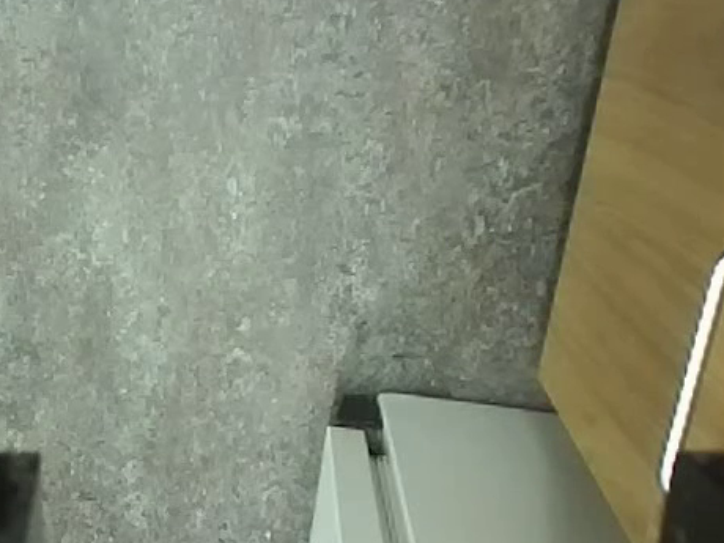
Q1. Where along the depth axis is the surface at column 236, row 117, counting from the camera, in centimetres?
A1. 122.5

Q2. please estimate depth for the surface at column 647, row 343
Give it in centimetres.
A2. 87.1

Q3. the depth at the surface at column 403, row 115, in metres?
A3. 1.231

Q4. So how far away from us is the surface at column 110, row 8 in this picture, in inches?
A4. 46.9

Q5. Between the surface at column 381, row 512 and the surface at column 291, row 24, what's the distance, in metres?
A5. 0.501

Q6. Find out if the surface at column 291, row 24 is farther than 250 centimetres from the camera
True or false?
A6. false

